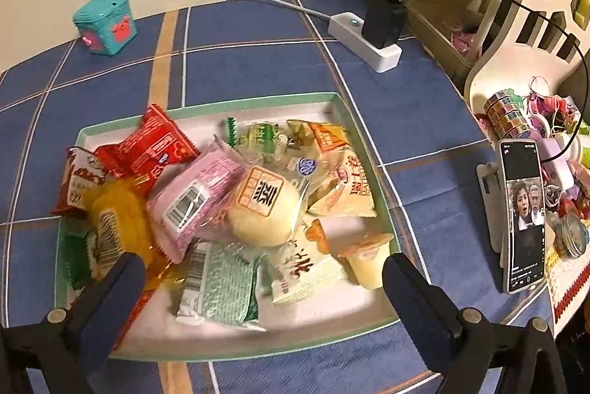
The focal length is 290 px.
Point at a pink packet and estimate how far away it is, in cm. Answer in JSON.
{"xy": [194, 197], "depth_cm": 21.5}
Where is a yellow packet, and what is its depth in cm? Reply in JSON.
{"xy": [117, 212], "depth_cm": 19.3}
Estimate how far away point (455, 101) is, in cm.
33.1
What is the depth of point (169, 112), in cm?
28.1
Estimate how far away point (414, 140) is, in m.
0.30
